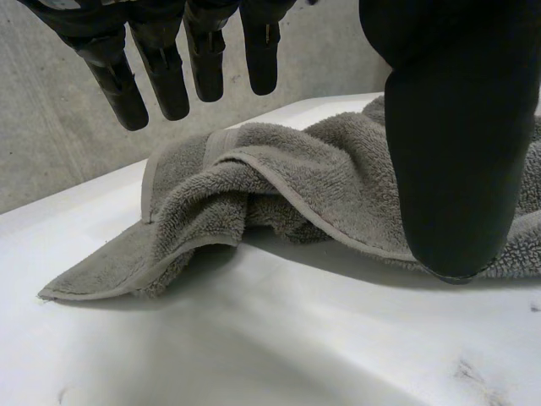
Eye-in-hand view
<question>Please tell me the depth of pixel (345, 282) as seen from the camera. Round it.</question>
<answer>8 inches.</answer>
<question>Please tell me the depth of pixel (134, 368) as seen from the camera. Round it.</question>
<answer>7 inches.</answer>
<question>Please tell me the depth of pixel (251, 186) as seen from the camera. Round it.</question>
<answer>9 inches.</answer>
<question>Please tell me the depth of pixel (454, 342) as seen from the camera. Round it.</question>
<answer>6 inches.</answer>
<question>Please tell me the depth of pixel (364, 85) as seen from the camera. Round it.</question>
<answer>48 inches.</answer>
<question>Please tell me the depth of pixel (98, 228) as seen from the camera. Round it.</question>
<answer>14 inches.</answer>
